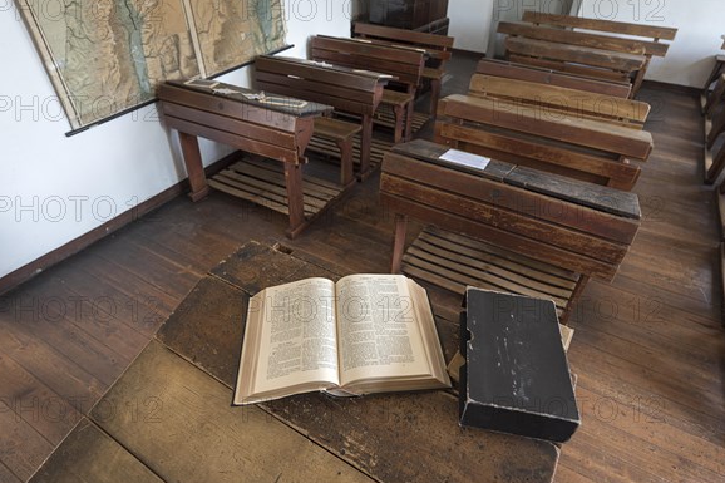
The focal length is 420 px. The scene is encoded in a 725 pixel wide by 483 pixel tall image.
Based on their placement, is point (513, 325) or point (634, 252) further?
point (634, 252)

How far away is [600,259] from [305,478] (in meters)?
1.44

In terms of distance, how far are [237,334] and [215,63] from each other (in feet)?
8.32

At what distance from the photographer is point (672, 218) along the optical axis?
2956 millimetres

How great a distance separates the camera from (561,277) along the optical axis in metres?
2.18

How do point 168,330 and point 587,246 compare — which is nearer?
point 168,330

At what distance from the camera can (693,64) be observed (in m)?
5.20

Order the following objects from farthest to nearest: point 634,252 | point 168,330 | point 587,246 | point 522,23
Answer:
point 522,23
point 634,252
point 587,246
point 168,330

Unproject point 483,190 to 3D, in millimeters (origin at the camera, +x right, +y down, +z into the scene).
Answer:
(507, -215, 1743)

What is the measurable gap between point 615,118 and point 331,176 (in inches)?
76.2

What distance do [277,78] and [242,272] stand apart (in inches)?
98.8

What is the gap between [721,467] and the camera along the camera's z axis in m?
1.57

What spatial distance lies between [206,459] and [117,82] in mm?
2309

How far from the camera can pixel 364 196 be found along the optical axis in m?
3.09

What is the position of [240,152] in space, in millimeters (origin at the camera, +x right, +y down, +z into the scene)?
(-1002, -730, 3432)

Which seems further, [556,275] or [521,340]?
[556,275]

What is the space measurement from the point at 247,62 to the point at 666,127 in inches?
167

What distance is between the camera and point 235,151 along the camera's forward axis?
3.39m

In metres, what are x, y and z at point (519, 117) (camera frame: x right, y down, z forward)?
(0.85, -0.67, 2.26)

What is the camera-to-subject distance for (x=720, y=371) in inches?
75.7

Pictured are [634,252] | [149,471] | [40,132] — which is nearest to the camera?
[149,471]

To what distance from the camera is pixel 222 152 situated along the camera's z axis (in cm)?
327

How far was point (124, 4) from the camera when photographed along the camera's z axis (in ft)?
7.40
